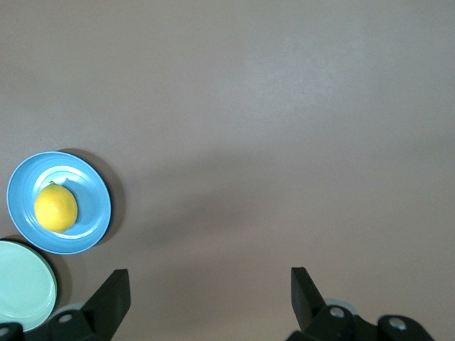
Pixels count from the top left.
1. If a report wrongly lists one of the lemon at (55, 206) or the blue plate at (60, 167) as the smaller, which one does it list?
the blue plate
2. Taking max over x of the image's centre point and the lemon at (55, 206), which would be picked, the centre or the object?
the centre
3. If you rescaled a life-size picture of the blue plate at (60, 167) to the real size of the lemon at (55, 206), would it get bigger?
no
4. Tapping the blue plate at (60, 167) on its left edge sends it which way, away from the centre or toward the centre of the image?
toward the centre
